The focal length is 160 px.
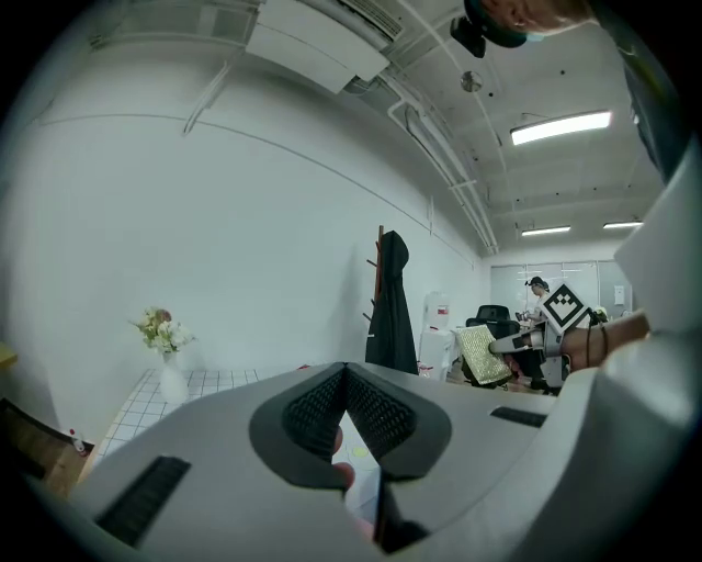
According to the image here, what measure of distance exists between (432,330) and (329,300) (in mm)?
1383

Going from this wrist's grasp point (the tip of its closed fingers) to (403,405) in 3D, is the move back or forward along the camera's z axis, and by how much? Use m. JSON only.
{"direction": "back", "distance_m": 0.051}

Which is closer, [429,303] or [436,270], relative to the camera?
[429,303]

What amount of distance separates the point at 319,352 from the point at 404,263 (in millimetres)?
820

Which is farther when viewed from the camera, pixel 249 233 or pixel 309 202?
pixel 309 202

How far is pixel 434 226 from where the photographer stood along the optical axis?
2.154 m

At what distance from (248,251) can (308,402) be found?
91.7 centimetres

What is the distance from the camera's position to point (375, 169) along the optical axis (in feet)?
4.664

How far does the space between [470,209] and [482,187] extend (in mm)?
1231

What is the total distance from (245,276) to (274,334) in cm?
36.2

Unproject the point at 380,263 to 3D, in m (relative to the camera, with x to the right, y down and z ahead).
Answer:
(0.222, -0.121, 1.105)

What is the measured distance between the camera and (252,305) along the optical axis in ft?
2.658

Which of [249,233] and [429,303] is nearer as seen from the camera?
[249,233]

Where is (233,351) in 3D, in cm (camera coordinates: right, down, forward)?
(-59.9, 36.8, 73.0)

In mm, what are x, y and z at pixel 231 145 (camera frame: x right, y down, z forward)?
(-685, -812, 694)

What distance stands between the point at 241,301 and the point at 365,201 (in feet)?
3.943

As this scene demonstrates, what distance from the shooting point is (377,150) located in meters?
1.454

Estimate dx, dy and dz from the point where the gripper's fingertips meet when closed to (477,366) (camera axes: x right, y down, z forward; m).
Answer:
(0.237, 0.105, 0.134)

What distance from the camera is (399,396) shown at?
0.211 ft

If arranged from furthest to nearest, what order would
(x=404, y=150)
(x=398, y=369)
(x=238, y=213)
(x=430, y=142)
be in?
1. (x=404, y=150)
2. (x=430, y=142)
3. (x=398, y=369)
4. (x=238, y=213)

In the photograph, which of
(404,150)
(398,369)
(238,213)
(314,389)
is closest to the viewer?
(314,389)

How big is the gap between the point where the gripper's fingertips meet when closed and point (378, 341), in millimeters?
926

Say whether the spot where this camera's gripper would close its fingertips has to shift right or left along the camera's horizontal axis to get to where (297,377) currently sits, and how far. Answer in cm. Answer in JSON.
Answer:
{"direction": "left", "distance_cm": 3.6}

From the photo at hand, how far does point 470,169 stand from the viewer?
235.7cm

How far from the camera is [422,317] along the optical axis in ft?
6.201

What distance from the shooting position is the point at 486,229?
2945 millimetres

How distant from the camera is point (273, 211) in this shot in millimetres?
881
